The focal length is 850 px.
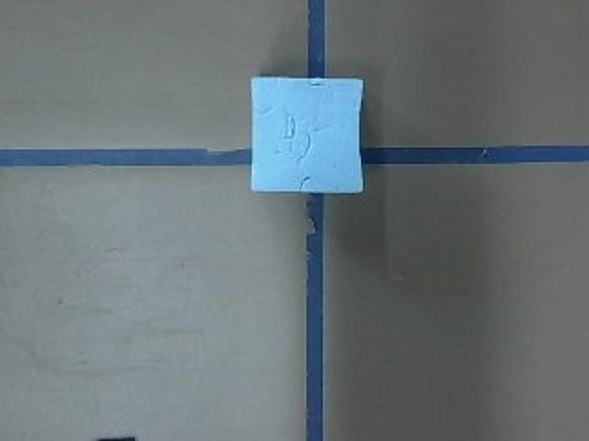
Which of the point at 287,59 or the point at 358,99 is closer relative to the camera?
the point at 358,99

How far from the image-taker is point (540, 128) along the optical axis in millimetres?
501

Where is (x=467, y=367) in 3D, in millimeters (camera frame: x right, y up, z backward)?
(107, -90, -525)

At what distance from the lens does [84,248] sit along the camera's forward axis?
1.682 feet

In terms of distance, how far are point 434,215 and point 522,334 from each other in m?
0.092

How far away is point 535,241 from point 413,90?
11.9 centimetres

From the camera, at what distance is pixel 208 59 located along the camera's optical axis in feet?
1.623

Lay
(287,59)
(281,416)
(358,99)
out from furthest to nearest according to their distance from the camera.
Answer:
(281,416)
(287,59)
(358,99)

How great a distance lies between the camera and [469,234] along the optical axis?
0.512m

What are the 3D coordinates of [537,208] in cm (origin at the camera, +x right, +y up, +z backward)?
(14.7, 0.7, -50.9)

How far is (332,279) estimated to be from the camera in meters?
0.516

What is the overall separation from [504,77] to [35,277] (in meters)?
0.304

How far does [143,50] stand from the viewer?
0.494 metres

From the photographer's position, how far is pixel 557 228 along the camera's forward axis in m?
0.511

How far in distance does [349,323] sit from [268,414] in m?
0.075

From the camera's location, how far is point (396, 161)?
0.505 metres

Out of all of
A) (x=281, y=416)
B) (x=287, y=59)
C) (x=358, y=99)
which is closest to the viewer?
(x=358, y=99)

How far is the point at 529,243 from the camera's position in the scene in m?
0.513

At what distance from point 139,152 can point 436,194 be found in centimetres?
17.9

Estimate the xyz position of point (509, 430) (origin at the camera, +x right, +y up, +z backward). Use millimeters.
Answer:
(133, -130, -532)

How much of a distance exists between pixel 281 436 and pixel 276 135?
0.198m

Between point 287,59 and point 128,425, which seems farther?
point 128,425
